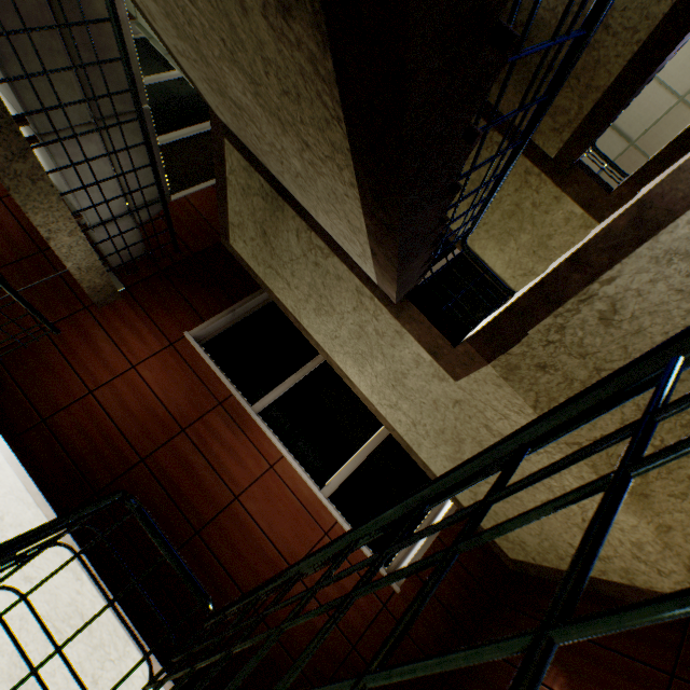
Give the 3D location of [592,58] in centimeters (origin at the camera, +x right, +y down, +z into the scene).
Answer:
(237, -274, 330)

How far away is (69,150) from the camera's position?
307 cm

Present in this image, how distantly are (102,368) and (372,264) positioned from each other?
3607mm

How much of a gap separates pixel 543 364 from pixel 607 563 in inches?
78.6

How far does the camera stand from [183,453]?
397cm

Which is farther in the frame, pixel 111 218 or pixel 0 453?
pixel 111 218

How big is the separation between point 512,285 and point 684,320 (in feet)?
13.8

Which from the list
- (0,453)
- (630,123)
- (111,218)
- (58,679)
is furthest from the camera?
(630,123)

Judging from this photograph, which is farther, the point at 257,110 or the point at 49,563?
the point at 49,563

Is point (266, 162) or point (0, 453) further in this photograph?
point (0, 453)

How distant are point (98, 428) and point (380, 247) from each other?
386 cm

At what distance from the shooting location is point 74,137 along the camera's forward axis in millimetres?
2947

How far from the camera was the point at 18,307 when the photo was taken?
4.12m

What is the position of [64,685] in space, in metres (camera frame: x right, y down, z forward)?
(-1.73, 2.10, 2.13)

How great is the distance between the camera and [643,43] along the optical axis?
2.91 meters

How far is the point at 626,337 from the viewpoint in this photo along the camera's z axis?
2.23m

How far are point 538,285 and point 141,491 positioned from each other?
4.27m

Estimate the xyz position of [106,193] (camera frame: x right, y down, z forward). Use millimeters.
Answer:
(-2509, -1592, 3625)

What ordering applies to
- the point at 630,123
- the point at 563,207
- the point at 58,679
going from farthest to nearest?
the point at 630,123
the point at 563,207
the point at 58,679

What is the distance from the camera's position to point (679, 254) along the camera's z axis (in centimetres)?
201

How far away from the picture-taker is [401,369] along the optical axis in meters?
3.59

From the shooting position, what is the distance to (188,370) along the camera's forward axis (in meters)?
4.34

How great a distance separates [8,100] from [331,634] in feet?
19.2
